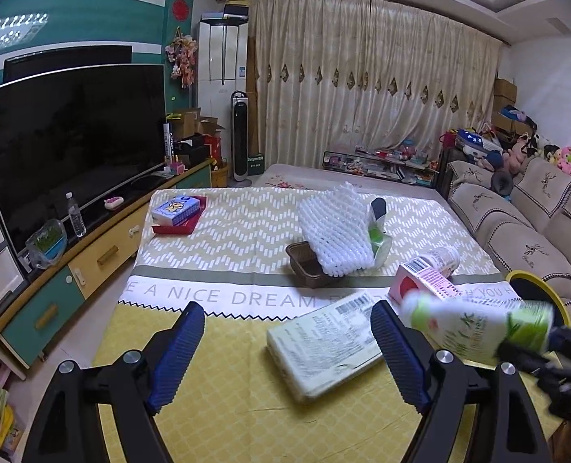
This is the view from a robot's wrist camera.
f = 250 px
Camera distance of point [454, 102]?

It's 2086 mm away.

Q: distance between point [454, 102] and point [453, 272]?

Estimated: 2897 mm.

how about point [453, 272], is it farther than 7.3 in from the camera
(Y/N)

Y

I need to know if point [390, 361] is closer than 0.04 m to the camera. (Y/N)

N

